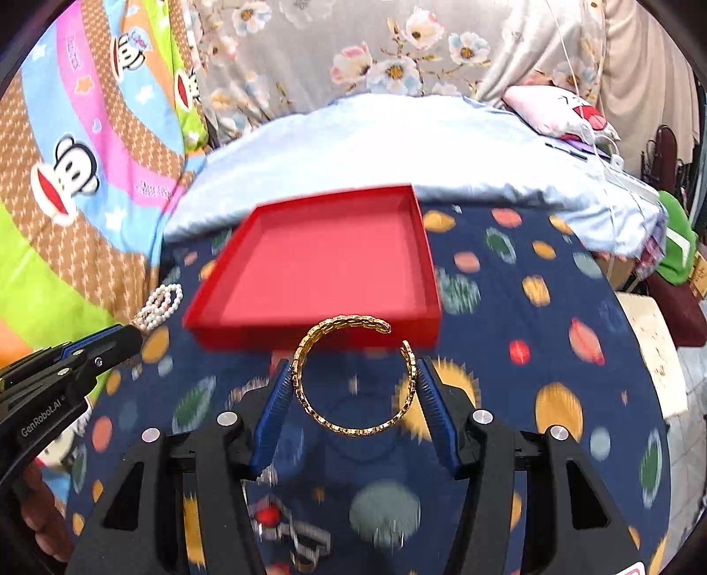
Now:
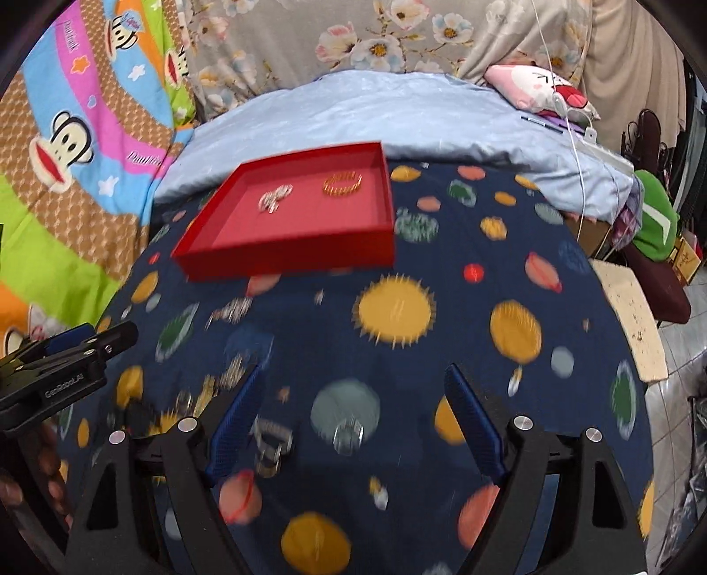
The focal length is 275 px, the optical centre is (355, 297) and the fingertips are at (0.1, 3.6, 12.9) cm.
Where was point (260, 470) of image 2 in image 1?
[296, 566]
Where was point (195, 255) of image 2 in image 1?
[209, 328]
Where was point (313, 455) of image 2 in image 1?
[351, 554]
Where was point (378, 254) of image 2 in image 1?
[418, 333]
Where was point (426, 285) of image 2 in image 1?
[469, 369]
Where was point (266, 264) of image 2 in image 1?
[290, 338]
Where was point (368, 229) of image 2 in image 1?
[414, 317]
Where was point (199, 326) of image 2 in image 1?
[218, 404]
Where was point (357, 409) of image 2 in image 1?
[396, 511]
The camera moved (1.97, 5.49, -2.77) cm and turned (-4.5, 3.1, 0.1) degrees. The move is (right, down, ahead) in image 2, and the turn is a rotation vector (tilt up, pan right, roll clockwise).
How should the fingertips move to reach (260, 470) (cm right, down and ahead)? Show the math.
Match in image 1: (296, 566)
Lens distortion: too large to triangulate
Depth ≈ 15.9 cm
Right of the camera ≈ -6.8 cm
Down from the camera ≈ 12.3 cm
From the fingertips = (right, down, depth) - fingertips = (-6.8, 12.3, 15.9) - (0.1, 3.6, 12.9) = (-6.9, 8.7, 3.0) cm
Between the fingers? no
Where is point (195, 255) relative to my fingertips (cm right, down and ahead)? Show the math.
Match in image 1: (209, 328)
Lens distortion: too large to triangulate
Depth ≈ 25.1 cm
Right of the camera ≈ -16.8 cm
Down from the camera ≈ -4.5 cm
From the fingertips = (right, down, depth) - fingertips = (-16.8, -4.5, 25.1) - (0.1, 3.6, 12.9) = (-16.9, -8.1, 12.2) cm
Between the fingers? no
